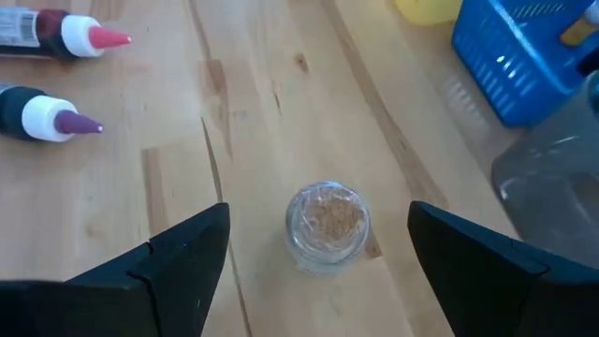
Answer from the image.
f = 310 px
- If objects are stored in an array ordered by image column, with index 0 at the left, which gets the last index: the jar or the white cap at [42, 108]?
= the jar
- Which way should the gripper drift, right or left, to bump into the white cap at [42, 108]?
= left
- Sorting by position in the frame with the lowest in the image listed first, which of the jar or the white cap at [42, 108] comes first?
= the jar
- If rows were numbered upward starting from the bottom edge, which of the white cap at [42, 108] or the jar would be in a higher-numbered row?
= the white cap
